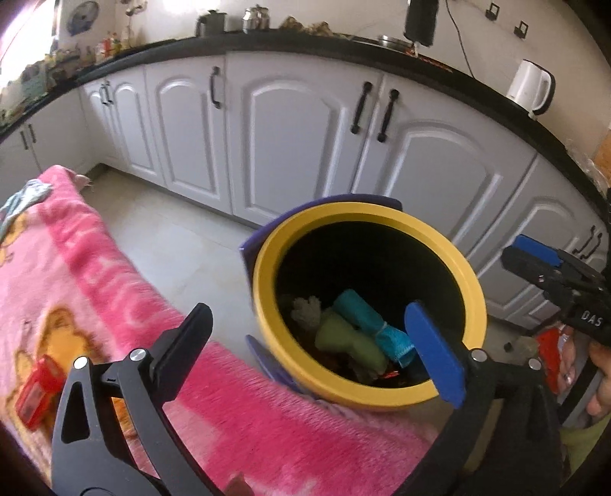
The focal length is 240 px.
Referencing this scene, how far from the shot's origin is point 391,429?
14.3cm

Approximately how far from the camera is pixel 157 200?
100.2cm

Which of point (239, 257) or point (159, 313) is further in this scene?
point (239, 257)

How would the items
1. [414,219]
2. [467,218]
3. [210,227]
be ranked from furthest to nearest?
[210,227], [467,218], [414,219]

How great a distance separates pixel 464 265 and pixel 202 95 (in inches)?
29.17

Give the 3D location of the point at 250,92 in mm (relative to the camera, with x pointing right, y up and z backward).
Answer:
(-140, 379, -495)

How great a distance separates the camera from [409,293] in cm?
35.0

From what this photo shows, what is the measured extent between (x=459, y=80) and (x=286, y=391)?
0.533 m

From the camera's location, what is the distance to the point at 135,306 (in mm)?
148

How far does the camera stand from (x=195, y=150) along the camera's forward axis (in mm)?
704

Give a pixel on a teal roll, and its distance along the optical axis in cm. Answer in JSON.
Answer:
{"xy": [367, 324], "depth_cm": 34.2}

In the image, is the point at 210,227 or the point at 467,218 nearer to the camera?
the point at 467,218

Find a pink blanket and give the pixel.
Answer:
(96,275)

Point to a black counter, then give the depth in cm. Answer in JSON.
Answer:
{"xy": [267, 42], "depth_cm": 37.5}

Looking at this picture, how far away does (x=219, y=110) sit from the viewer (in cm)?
56.0

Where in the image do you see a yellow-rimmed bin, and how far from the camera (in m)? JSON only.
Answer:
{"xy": [264, 275], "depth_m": 0.226}

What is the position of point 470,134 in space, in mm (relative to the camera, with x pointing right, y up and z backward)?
(346, 226, -365)

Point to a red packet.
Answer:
(36, 393)

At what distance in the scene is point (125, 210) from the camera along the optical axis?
0.935m

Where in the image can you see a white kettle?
[531,88]

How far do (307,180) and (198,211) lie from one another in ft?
2.001

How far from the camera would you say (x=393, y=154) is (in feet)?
1.581

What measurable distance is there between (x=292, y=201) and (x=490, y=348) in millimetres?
1001
